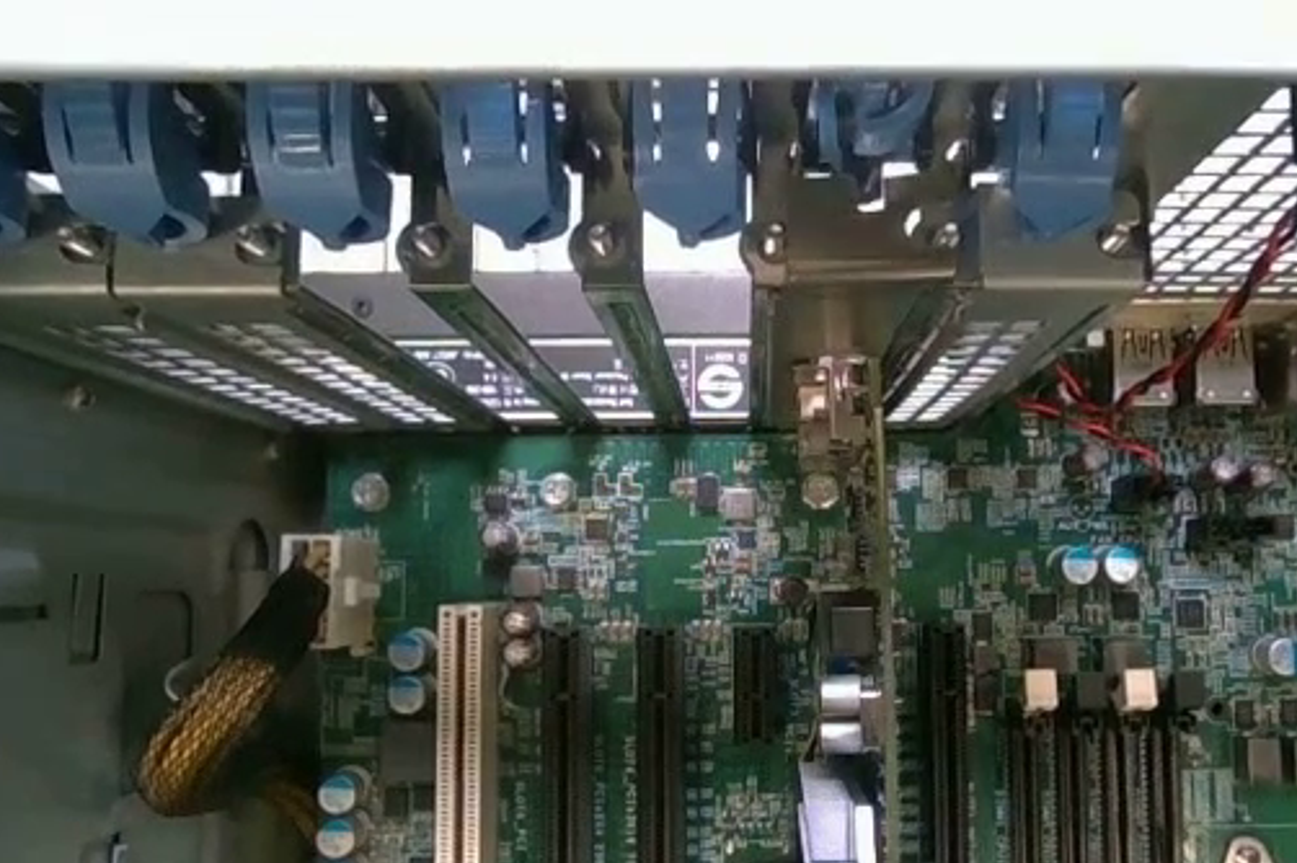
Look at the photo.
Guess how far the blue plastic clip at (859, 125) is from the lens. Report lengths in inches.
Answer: 4.4
